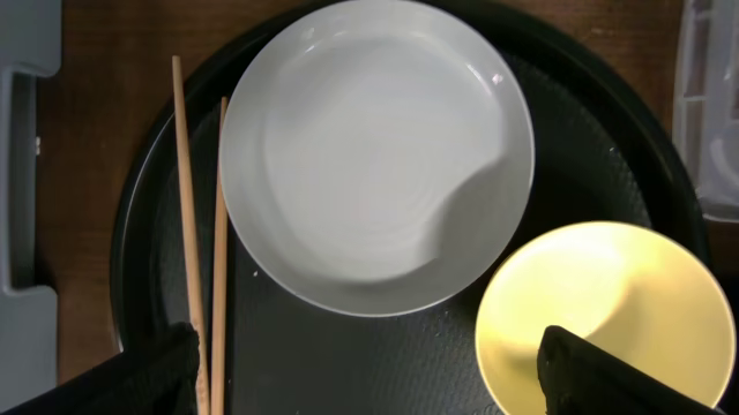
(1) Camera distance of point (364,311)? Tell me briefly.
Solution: I'd say 22.6 centimetres.
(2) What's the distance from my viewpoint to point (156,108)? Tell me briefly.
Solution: It's 26.3 centimetres away.
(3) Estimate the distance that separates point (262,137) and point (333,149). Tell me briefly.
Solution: Looks like 4.7 centimetres.
